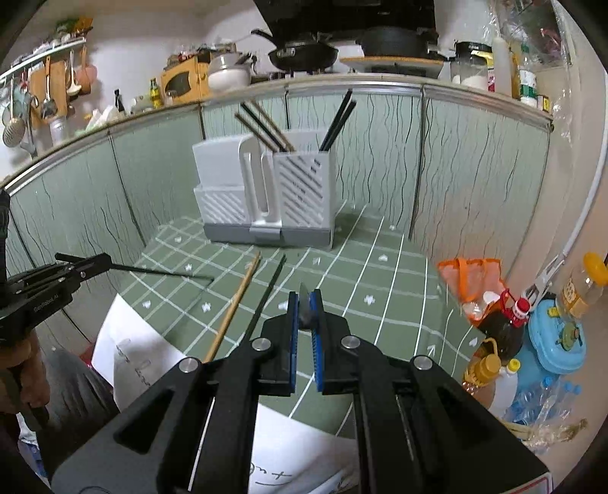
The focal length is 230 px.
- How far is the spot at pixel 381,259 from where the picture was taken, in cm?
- 36.0 centimeters.
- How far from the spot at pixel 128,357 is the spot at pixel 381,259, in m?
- 0.404 meters.
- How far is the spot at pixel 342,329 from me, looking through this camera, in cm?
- 9.2 centimeters.
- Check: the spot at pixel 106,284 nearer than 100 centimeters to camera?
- Yes.
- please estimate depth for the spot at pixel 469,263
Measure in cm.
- 57.1 centimeters.
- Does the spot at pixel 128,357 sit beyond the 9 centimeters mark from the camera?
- Yes.
